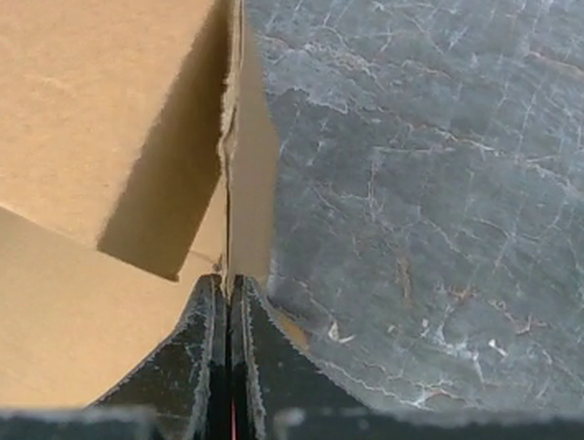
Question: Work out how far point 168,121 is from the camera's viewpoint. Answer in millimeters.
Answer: 132 mm

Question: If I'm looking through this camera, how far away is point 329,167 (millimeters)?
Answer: 308 mm

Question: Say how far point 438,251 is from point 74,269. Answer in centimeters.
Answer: 17.5 cm

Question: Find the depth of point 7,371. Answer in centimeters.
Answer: 30.9 cm

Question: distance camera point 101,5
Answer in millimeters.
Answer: 131 mm

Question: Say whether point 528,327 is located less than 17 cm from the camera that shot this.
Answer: no

